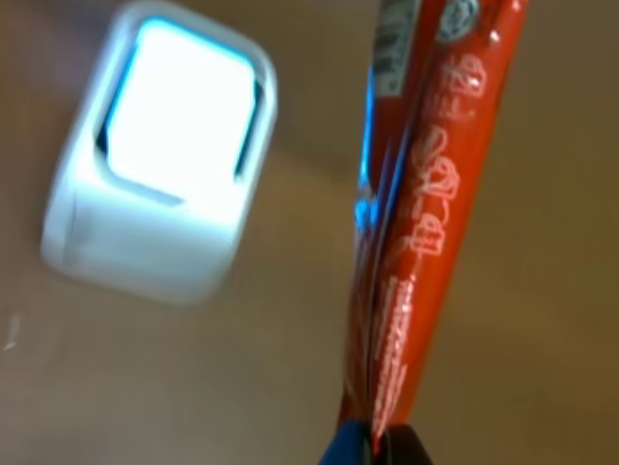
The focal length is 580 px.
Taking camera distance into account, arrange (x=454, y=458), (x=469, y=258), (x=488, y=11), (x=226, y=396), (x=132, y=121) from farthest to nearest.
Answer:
(x=469, y=258) > (x=454, y=458) > (x=226, y=396) > (x=132, y=121) > (x=488, y=11)

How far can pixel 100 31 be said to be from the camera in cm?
39.8

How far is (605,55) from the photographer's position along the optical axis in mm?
305

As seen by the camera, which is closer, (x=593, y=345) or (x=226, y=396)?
(x=226, y=396)

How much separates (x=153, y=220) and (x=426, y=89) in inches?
8.62

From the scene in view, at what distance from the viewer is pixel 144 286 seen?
0.33 metres

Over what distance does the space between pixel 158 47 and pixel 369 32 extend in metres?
0.12

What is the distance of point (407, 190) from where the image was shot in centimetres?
9.1

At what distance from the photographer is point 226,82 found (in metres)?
0.31

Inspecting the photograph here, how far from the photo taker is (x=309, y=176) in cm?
42.5

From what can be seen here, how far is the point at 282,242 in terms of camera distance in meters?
0.39

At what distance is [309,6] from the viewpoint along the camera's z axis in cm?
34.1

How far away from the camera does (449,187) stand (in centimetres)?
9.0

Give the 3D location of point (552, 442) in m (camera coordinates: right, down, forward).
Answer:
(0.180, 0.156, 0.404)

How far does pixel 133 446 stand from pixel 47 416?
0.138 ft

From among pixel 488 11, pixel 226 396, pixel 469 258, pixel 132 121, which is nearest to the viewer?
pixel 488 11

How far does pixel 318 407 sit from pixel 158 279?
118 mm

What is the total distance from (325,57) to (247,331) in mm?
176

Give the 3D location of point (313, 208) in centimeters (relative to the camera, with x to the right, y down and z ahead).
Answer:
(0.4, -1.7, 41.2)

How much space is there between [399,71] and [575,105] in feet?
0.93

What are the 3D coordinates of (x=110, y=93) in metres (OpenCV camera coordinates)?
(-0.094, -0.067, 0.293)

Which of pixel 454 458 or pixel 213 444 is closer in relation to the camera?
pixel 213 444

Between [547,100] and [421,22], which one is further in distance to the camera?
[547,100]
